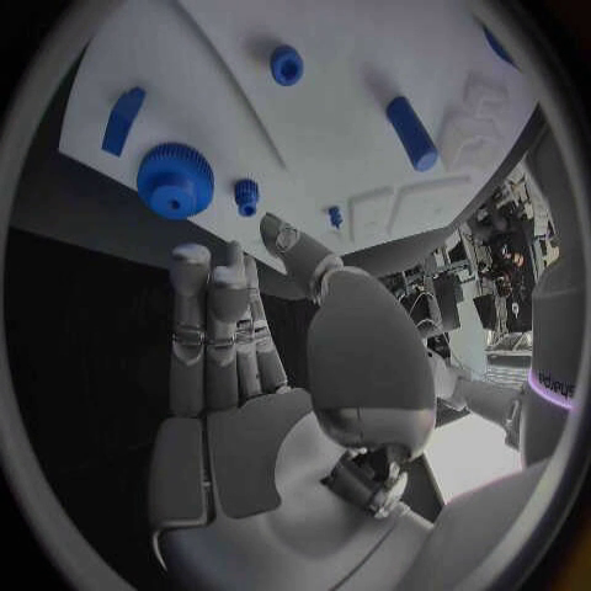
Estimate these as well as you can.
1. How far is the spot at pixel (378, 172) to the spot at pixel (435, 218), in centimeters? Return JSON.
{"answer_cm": 18.4}
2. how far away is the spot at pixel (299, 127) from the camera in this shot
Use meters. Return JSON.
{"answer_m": 0.088}
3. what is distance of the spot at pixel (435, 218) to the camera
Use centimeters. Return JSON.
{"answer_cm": 21.2}
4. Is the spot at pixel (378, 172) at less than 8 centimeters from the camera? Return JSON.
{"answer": false}
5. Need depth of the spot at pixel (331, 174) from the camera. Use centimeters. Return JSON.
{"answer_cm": 13.3}
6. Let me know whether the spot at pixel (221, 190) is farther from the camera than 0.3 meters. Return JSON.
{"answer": false}
